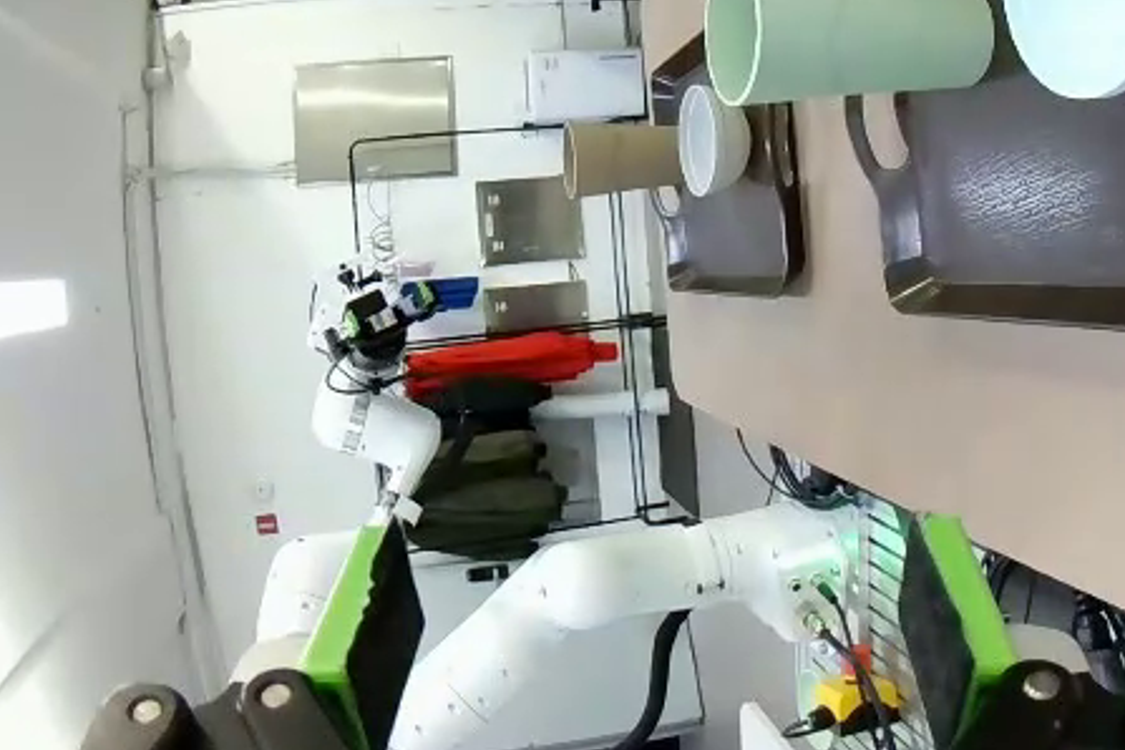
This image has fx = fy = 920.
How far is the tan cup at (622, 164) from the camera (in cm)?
101.8
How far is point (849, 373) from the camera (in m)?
0.759
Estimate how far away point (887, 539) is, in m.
1.000
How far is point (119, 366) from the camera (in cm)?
387.6
